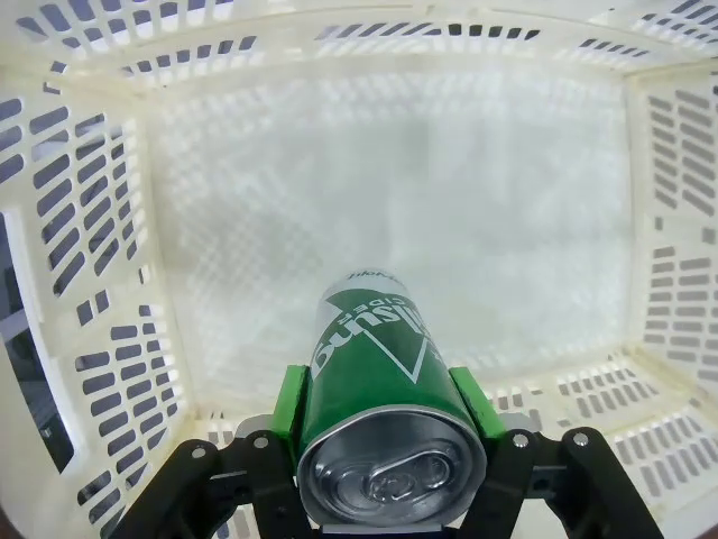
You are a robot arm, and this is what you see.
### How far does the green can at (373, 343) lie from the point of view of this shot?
Maybe 12.9 cm.

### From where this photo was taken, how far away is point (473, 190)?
25.7 cm or so.

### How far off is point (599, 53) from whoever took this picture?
Around 20.1 cm.

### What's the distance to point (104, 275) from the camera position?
I'd say 18.1 cm.

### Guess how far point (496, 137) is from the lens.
About 24.9 cm.

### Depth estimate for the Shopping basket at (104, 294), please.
I'd say 17.9 cm.

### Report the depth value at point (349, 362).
The depth is 12.3 cm.

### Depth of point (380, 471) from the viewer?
9.8 cm.

